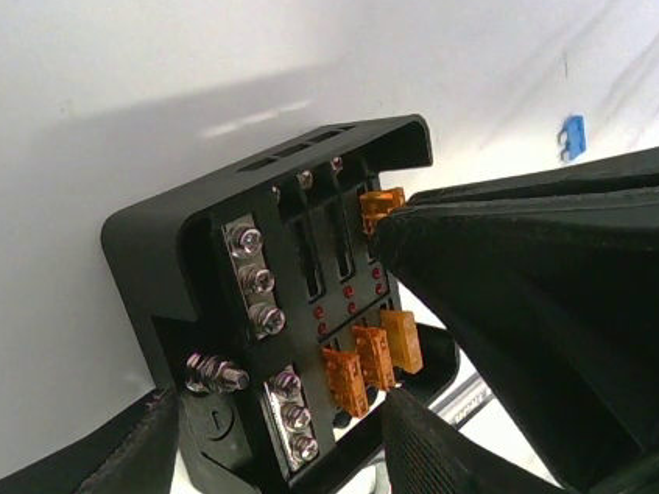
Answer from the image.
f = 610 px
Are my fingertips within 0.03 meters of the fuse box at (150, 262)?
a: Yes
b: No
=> b
